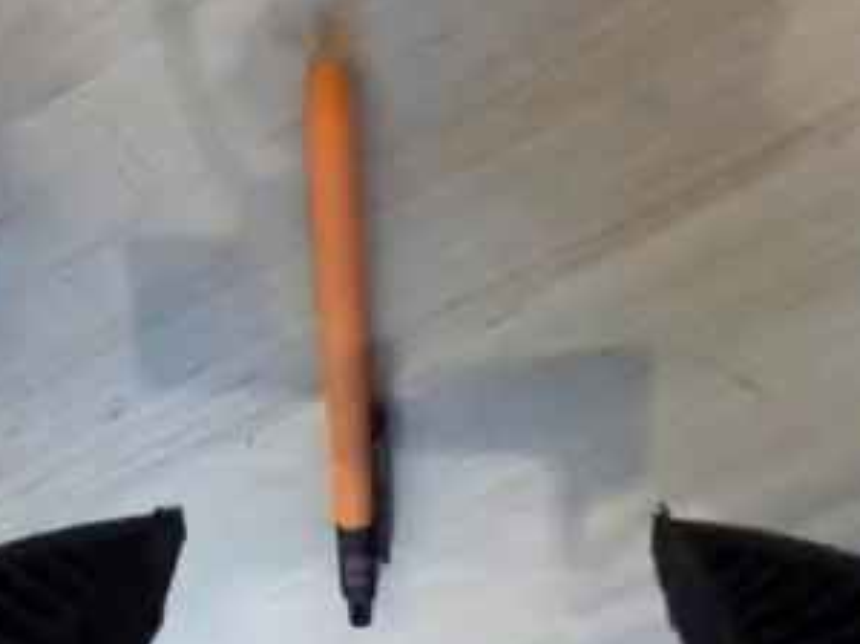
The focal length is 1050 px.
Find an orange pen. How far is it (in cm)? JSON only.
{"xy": [332, 159], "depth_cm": 22.8}
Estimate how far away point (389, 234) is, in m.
0.243
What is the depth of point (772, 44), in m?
0.218
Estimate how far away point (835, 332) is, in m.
0.247
